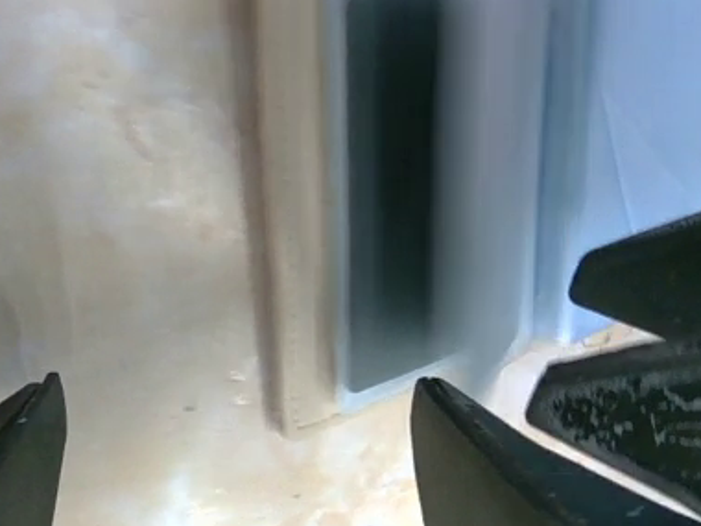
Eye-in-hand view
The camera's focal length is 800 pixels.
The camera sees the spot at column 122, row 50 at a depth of 0.143m.
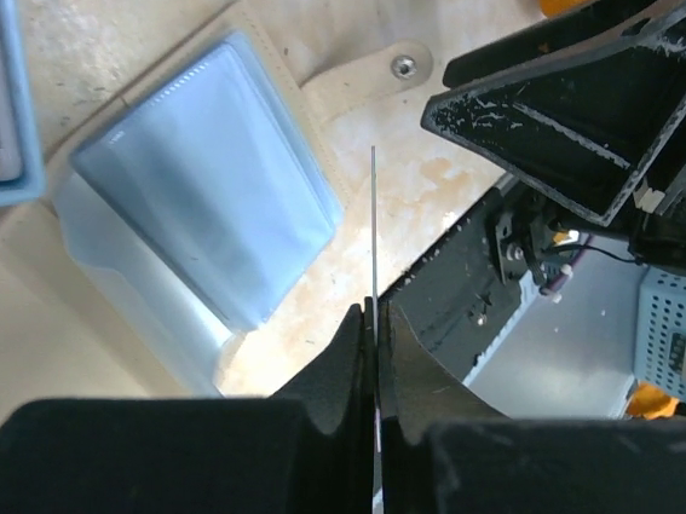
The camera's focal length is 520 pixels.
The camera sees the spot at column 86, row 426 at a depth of 0.034m.
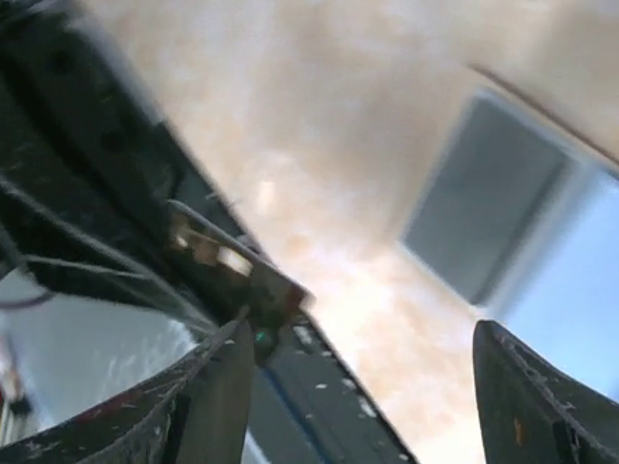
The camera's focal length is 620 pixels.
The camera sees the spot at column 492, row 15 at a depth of 0.268m.
